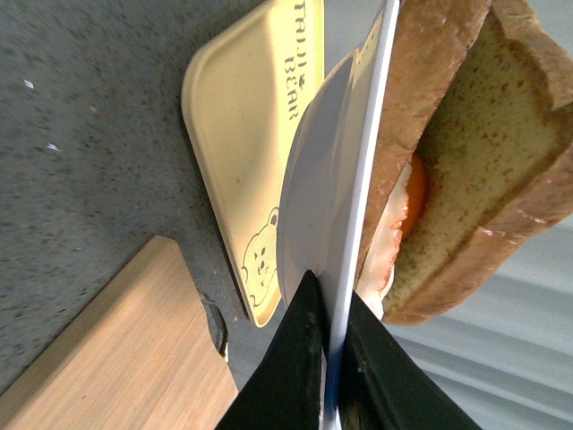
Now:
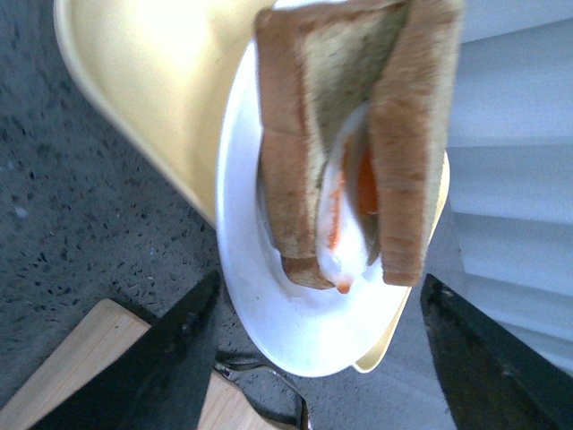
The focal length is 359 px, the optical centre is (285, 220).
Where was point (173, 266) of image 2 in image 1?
[187, 228]
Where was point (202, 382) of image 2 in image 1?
on the gripper
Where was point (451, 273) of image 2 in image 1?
hidden
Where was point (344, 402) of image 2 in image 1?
[239, 353]
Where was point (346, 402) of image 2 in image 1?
[240, 353]
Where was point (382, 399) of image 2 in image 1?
[258, 359]
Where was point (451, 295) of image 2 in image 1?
on the gripper
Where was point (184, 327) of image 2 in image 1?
on the gripper
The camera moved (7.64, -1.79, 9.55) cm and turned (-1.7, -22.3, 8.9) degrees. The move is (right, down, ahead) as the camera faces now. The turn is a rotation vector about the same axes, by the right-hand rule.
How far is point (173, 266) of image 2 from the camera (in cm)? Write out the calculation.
In image 1: (187, 228)
Lens distortion: small
Without the rotation = (187, 228) rotated by (1.7, 22.3, -8.9) degrees = (330, 221)
Disparity in x = 330 - 173 = 157 px
Pixels from centre = 330 - 285 = 45 px
Depth = (focal length * move right - pixels from centre * move ahead) / disparity = (359 * 7.64 - 45 * 9.55) / 157 = (2742.76 - 429.75) / 157 = 2313.01 / 157 = 14.7 cm
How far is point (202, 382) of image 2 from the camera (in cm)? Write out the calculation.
In image 1: it moves with the camera, so can't triangulate
Depth: about 8.8 cm
